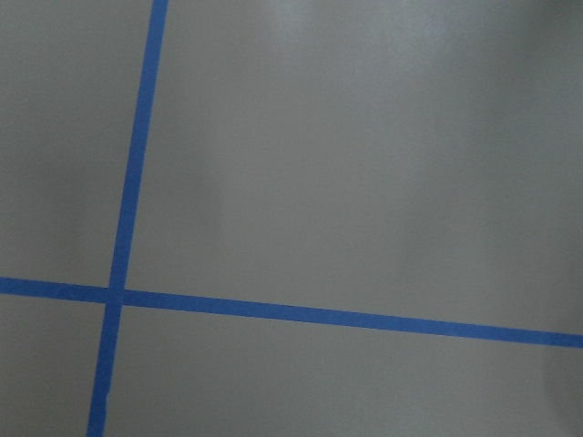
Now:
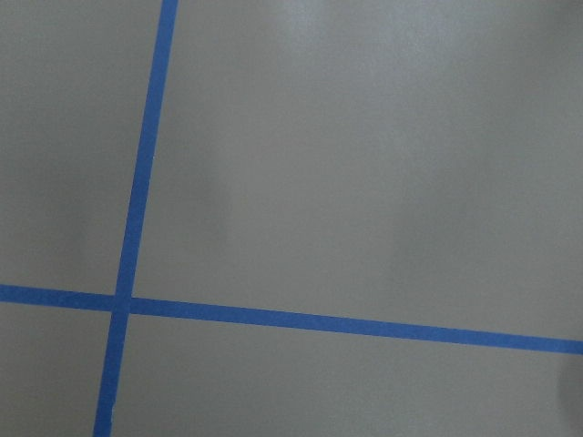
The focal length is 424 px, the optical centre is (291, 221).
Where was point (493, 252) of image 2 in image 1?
[478, 246]
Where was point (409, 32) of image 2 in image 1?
[395, 32]
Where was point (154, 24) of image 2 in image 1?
[146, 25]
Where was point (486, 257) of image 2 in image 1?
[471, 250]
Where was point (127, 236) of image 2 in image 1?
[120, 230]
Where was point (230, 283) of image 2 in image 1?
[221, 276]
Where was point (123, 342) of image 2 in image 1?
[116, 333]
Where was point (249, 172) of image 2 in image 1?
[238, 168]
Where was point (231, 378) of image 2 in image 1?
[222, 368]
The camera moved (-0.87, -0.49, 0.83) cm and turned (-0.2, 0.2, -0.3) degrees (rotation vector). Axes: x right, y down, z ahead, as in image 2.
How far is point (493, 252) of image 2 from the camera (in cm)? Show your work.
Same point in image 1: (478, 246)
Lens distortion: small
Without the rotation = (478, 246) rotated by (0.2, -0.2, 0.3) degrees = (476, 245)
Disparity in x = 476 − 493 = -17 px
Pixels from centre = 476 − 291 = 185 px
Depth = (focal length × move right − pixels from centre × move ahead) ÷ disparity = (424 × (-0.87) − 185 × 0.83) ÷ (-17) = (-368.88 − 153.55) ÷ (-17) = -522.43 ÷ (-17) = 30.7 cm
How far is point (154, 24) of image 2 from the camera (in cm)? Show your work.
Same point in image 1: (146, 25)
Lens distortion: small
Without the rotation = (146, 25) rotated by (0.2, -0.2, 0.3) degrees = (145, 22)
Disparity in x = 145 − 154 = -9 px, too small to triangulate
Estimated depth ≈ 27.7 cm
